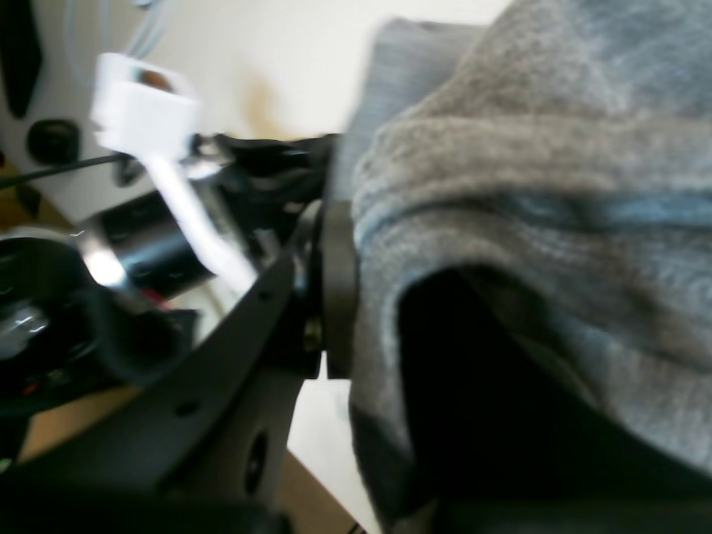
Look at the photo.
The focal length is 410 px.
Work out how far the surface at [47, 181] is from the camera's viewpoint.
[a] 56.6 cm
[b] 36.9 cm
a
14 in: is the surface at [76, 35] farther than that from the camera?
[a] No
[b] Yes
b
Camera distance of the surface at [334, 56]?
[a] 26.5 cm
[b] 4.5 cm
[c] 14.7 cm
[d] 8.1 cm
a
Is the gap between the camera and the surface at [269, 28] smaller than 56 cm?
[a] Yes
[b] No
a
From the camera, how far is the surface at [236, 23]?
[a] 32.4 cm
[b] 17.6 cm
a
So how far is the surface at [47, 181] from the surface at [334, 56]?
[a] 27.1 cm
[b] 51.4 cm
b
